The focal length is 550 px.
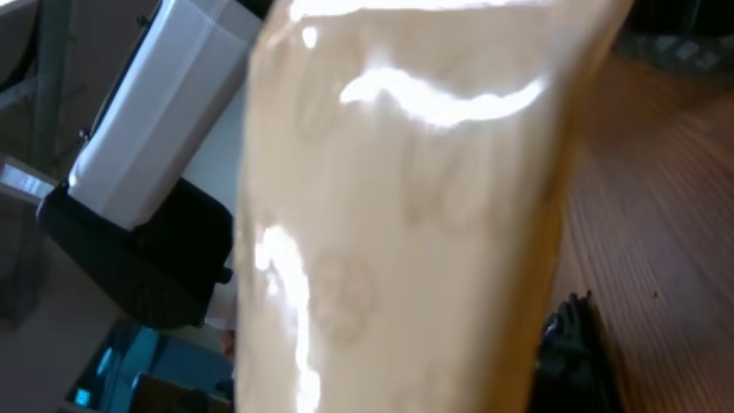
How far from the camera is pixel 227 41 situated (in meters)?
0.288

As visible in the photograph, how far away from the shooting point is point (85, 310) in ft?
14.790

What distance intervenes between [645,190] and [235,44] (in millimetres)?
456

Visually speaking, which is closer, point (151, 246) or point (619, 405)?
point (151, 246)

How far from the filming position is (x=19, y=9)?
139.41 inches

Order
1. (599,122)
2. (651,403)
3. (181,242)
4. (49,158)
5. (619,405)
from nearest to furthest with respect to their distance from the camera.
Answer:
(181,242)
(651,403)
(619,405)
(599,122)
(49,158)

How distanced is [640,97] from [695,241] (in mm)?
252

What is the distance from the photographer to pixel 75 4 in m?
3.828

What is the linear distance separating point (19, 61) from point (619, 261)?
4.190 meters

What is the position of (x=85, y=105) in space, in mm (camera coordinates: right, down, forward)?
(-2116, -753, 4158)

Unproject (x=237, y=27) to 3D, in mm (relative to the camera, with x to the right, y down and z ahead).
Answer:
(-65, -90, 282)

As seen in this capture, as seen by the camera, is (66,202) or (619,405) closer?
(66,202)

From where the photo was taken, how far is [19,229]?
418.4cm

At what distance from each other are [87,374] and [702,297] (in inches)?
189.37

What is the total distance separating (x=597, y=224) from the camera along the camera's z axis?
62.2 cm

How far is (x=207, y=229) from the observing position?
402 mm

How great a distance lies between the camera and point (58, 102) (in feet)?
13.117

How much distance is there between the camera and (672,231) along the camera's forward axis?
0.501 metres

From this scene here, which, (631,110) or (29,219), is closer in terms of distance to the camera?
(631,110)

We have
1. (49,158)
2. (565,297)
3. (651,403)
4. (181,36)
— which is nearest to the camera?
(181,36)

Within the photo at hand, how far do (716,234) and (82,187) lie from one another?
485 millimetres

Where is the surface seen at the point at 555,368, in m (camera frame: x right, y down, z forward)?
(0.180, 0.154, 0.514)

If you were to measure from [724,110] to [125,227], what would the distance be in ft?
1.721
